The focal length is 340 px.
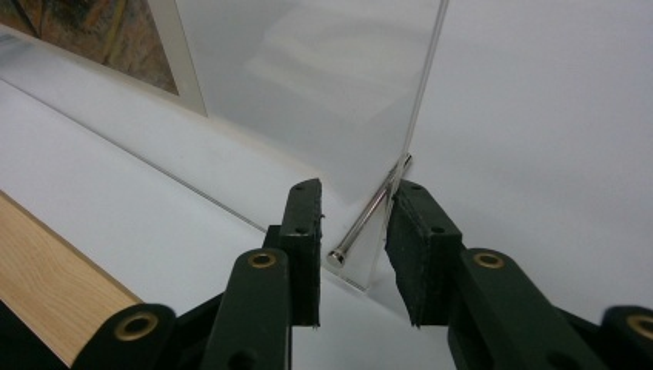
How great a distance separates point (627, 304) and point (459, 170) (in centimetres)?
8.0

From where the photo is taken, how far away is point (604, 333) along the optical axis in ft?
0.193

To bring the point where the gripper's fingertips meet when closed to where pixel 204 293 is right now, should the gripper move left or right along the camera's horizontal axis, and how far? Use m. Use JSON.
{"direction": "left", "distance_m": 0.060}

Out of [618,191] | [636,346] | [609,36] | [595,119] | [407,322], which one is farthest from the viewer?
[609,36]

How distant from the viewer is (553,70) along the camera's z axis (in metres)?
0.193

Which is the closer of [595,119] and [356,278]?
[356,278]

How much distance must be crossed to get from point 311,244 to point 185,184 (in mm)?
121

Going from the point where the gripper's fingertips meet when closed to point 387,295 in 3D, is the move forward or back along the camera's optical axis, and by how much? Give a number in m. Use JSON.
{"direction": "forward", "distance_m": 0.021}

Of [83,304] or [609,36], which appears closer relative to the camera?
[83,304]

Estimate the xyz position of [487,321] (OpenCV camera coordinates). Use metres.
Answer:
(0.028, 0.023, 0.057)

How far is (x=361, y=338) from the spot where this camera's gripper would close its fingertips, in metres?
0.053

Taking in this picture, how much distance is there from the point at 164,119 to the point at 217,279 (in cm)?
11.3

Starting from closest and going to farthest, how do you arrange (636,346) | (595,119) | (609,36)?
(636,346)
(595,119)
(609,36)

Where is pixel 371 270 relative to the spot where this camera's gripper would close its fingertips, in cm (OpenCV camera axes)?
(0.9, 2.6, 1.5)

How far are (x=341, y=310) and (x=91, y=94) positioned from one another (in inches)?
8.40

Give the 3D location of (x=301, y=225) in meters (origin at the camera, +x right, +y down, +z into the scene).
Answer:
(-0.006, 0.010, 0.080)

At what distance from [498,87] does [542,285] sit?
11.3 cm

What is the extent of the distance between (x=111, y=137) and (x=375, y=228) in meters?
0.165

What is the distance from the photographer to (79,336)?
0.137 meters

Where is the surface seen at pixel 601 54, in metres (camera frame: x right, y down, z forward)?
(0.162, -0.077, 0.196)

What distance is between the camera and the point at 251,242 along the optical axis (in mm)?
152

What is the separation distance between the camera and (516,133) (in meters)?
0.171

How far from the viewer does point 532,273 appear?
133 mm

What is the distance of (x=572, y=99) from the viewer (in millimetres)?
180

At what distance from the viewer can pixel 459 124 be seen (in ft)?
0.581

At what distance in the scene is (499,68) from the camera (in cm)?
19.7
